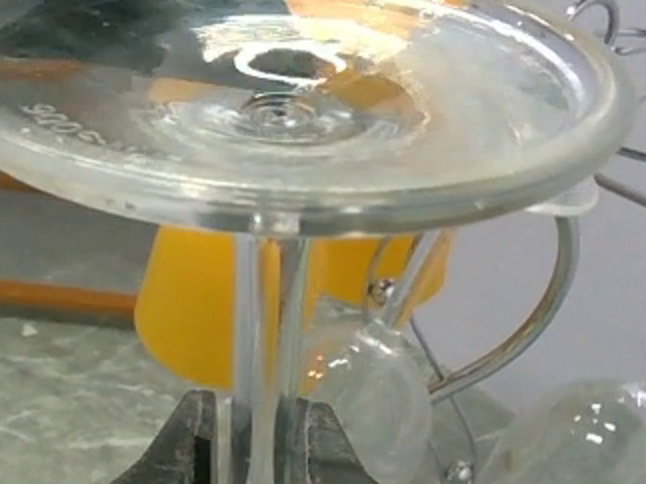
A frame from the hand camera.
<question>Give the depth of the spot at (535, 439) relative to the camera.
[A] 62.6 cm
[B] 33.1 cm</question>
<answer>B</answer>
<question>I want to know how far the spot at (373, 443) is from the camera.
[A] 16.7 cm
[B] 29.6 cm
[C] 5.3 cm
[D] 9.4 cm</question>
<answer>B</answer>
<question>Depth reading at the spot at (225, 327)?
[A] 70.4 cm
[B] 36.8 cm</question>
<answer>B</answer>
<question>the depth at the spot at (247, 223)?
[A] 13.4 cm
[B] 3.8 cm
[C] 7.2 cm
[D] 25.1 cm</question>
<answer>C</answer>
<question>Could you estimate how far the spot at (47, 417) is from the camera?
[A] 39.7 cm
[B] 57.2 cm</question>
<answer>B</answer>
